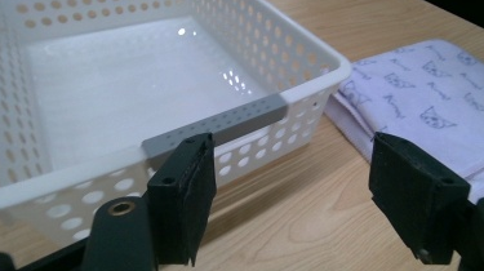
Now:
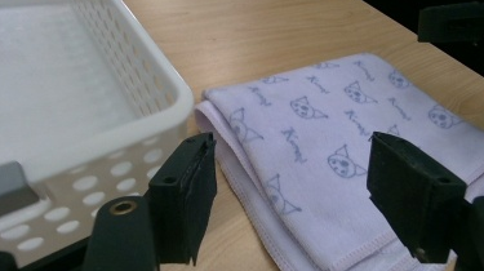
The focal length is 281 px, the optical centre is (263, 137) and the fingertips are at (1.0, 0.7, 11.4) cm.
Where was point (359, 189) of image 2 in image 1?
[450, 134]
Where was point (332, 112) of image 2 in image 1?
[417, 83]
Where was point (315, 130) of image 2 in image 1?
[408, 96]
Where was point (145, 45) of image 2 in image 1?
[297, 30]
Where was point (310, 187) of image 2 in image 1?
[411, 134]
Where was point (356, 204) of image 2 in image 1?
[450, 144]
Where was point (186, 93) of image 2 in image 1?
[344, 61]
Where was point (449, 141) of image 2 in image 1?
out of view
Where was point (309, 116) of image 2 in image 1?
[400, 86]
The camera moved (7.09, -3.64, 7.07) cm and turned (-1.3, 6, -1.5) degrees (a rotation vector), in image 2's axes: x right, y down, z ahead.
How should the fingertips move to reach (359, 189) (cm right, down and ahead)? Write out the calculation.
Match in image 1: (450, 134)
Lens distortion: small
With the camera's turn undone = (450, 134) rotated by (1.3, -6, 1.5) degrees = (410, 132)
Disparity in y = 132 − 189 = -57 px
Pixels from centre = 132 − 137 = -5 px
Depth = (focal length × move down − pixels from centre × move ahead) / disparity = (281 × (-3.64) − (-5) × 7.07) / (-57) = (-1022.84 − (-35.35)) / (-57) = -987.49 / (-57) = 17.3 cm
Right of the camera = (x − centre x) × depth / focal length = (359 − 263) × 17.3 / 281 = 5.9 cm
Down from the camera = (y − centre y) × depth / focal length = (189 − 137) × 17.3 / 281 = 3.2 cm
Offset = (right, down, depth) − fingertips = (5.9, 3.2, 17.3) − (1.0, 0.7, 11.4) = (4.9, 2.5, 5.9) cm
Between the fingers? no
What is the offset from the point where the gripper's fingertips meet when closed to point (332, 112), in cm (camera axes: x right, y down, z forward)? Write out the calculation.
Match in image 1: (417, 83)
Lens distortion: small
With the camera's turn undone = (417, 83) rotated by (1.3, -6, 1.5) degrees = (383, 83)
Disparity in x = 383 − 332 = 51 px
Pixels from centre = 383 − 263 = 120 px
Depth = (focal length × move right − pixels from centre × move ahead) / disparity = (281 × 7.09 − 120 × 7.07) / 51 = (1992.29 − 848.4) / 51 = 1143.89 / 51 = 22.4 cm
Right of the camera = (x − centre x) × depth / focal length = (332 − 263) × 22.4 / 281 = 5.5 cm
Down from the camera = (y − centre y) × depth / focal length = (112 − 137) × 22.4 / 281 = -2.0 cm
Offset = (right, down, depth) − fingertips = (5.5, -2.0, 22.4) − (1.0, 0.7, 11.4) = (4.5, -2.7, 11.0) cm
Between the fingers? no
